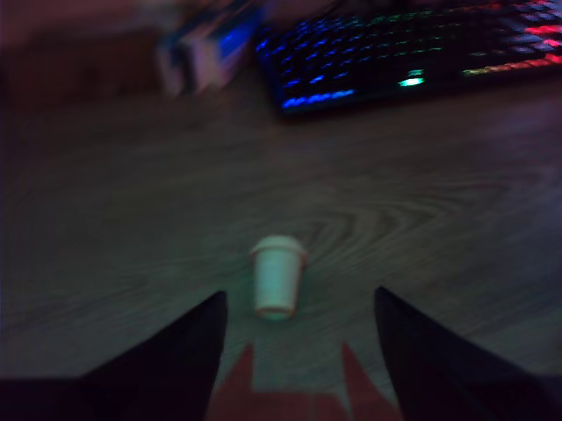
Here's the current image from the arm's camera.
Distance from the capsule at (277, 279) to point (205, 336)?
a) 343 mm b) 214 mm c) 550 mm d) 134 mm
d

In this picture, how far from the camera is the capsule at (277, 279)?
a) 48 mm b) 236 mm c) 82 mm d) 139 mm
b

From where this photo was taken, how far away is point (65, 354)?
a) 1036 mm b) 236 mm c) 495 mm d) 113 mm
b

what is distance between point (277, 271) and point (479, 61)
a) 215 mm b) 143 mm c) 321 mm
c

